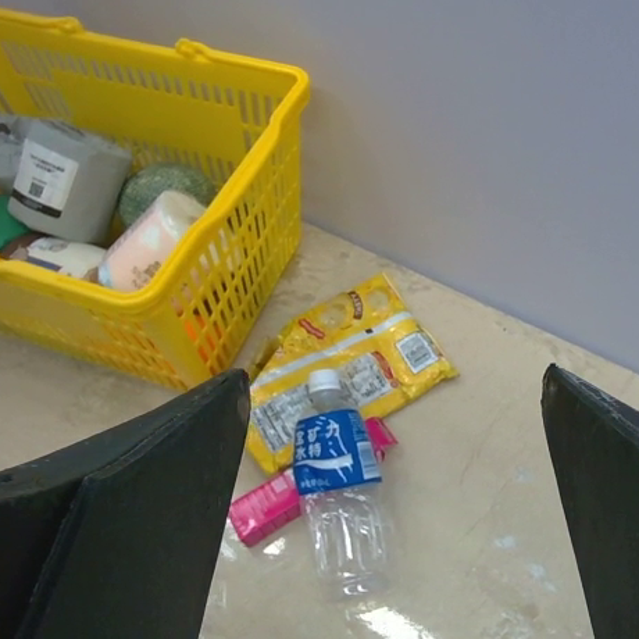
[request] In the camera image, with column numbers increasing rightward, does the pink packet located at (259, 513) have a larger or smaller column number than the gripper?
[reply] Smaller
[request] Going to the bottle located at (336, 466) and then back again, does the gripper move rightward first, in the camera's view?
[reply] No
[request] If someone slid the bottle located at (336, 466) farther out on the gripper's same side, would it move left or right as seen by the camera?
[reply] Left
